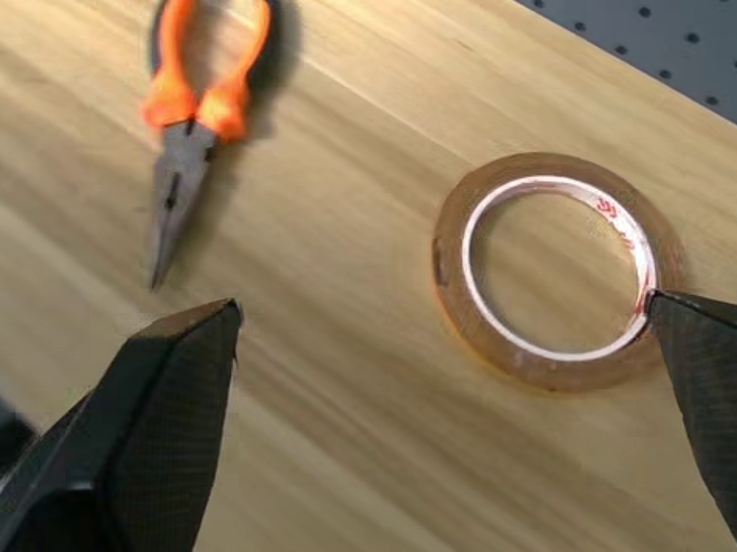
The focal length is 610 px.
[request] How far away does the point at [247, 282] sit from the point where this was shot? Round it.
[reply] approximately 25 cm
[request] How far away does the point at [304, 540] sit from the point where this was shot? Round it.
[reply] approximately 22 cm
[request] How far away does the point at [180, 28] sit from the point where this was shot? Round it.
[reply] approximately 28 cm
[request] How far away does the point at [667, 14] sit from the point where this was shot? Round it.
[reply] approximately 27 cm
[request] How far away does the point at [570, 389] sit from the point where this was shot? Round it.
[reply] approximately 24 cm
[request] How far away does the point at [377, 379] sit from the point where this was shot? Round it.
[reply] approximately 24 cm
